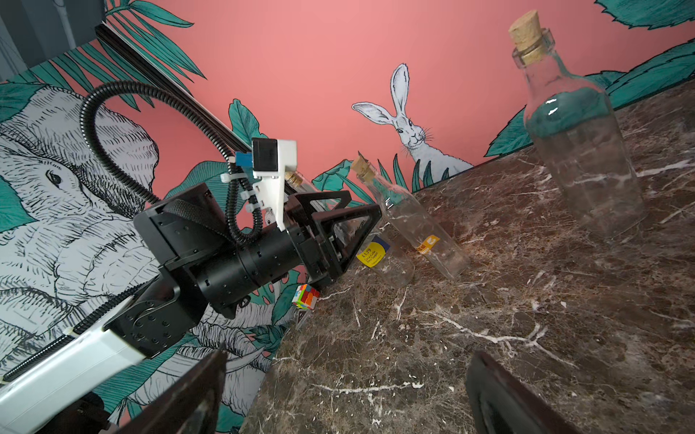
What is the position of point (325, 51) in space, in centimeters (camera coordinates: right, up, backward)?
(-4.3, 36.8, -55.7)

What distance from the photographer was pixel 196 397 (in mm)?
75

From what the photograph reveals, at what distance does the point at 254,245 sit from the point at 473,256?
0.385m

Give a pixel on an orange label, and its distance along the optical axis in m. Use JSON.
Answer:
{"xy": [428, 243], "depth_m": 0.403}

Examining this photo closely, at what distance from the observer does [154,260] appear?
696mm

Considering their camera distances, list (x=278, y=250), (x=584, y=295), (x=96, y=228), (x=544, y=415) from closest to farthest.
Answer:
(x=544, y=415)
(x=278, y=250)
(x=584, y=295)
(x=96, y=228)

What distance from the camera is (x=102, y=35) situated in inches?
28.43

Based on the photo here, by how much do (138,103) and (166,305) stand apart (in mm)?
820

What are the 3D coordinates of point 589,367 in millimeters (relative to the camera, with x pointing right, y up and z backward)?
(264, -145, -261)

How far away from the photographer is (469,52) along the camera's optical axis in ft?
1.506

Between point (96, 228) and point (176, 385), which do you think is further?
point (96, 228)

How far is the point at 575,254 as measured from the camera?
33.0 cm

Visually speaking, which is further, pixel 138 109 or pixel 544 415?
pixel 138 109

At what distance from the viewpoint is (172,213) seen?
0.225 meters

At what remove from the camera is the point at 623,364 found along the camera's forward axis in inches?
9.65

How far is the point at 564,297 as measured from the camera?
0.312 metres

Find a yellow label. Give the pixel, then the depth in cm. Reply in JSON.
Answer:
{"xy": [371, 253], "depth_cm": 47.8}

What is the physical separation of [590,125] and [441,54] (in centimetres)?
33.1

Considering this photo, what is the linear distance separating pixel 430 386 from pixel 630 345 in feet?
0.772
